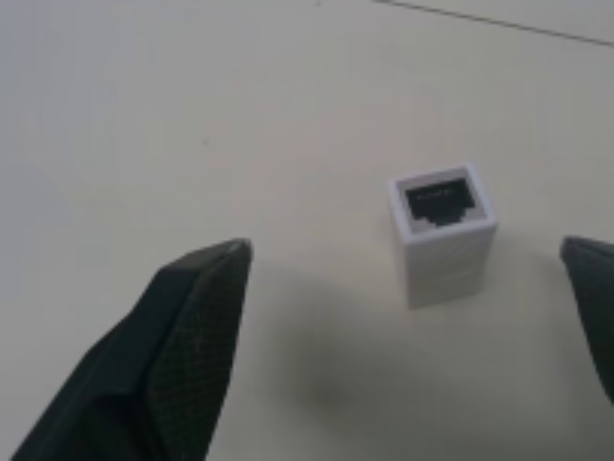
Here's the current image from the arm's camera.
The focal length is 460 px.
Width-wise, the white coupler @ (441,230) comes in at 22 mm.
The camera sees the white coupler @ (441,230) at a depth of 98 mm.
